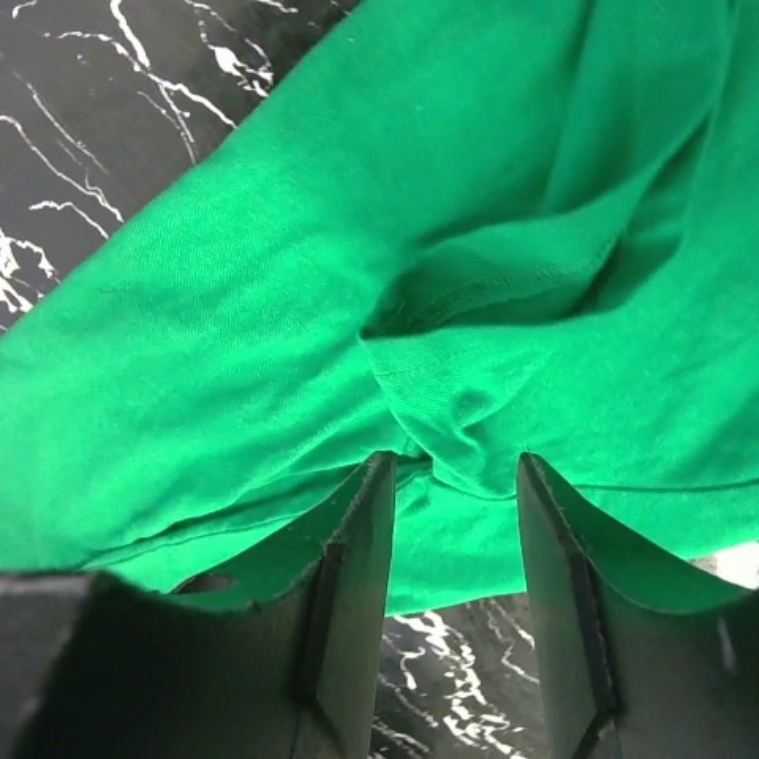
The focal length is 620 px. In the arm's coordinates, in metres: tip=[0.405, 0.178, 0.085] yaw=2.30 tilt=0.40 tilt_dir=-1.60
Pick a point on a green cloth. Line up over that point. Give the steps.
Green cloth: at (633, 241)
Going straight down, the gripper lands at: (505, 356)
Offset right in the picture ≈ 0.033 m
Offset up in the picture ≈ 0.040 m
Picture right, in the arm's axes = (cos(yaw), sin(yaw)) = (cos(2.30), sin(2.30)) = (-0.666, 0.746)
Picture up, in the arm's axes = (-sin(yaw), cos(yaw)) = (-0.746, -0.666)
Move = offset right · picture right + offset up · picture up = 0.033 · (-0.666, 0.746) + 0.040 · (-0.746, -0.666) = (-0.052, -0.002) m
Target = tip + move = (0.405, 0.178) + (-0.052, -0.002) = (0.353, 0.176) m
Length of the move = √((-0.052)² + (-0.002)²) = 0.052 m
Already lined up (within 0.02 m)? 0.052 ≥ 0.02, so no
